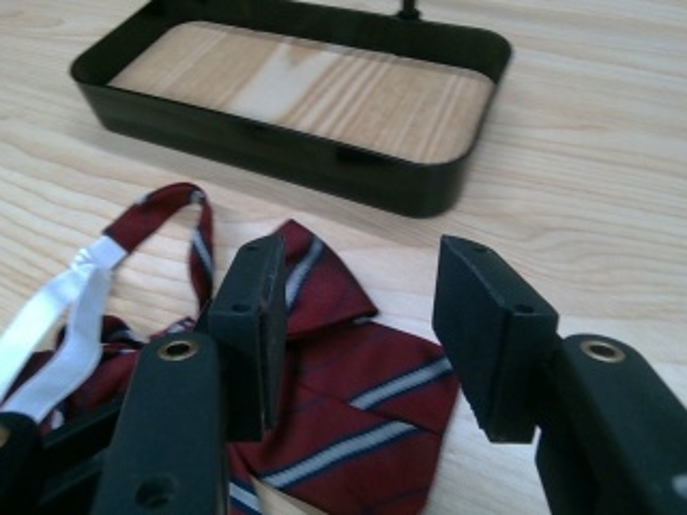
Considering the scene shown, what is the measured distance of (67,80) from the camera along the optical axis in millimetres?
269

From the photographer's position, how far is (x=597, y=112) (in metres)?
0.23

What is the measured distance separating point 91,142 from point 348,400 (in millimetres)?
190

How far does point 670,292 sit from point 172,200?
0.20 metres

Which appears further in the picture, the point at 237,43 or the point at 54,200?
the point at 237,43

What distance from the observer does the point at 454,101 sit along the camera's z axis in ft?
0.73

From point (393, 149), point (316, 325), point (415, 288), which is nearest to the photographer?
point (316, 325)

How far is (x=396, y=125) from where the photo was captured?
0.21 metres

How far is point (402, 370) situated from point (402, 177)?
0.234ft

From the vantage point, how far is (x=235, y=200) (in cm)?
20.6

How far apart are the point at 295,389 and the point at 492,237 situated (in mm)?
98

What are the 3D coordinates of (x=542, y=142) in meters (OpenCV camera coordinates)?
(0.091, -0.053, 0.217)

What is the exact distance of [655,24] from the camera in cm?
26.8

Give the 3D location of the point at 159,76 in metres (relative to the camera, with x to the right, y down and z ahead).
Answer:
(-0.100, -0.099, 0.250)

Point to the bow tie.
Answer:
(342, 419)

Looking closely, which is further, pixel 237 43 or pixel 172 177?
pixel 237 43

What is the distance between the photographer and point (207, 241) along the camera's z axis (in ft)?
0.57

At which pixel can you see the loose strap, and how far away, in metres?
(46, 327), 0.166 metres

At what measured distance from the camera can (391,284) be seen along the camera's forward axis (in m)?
0.18
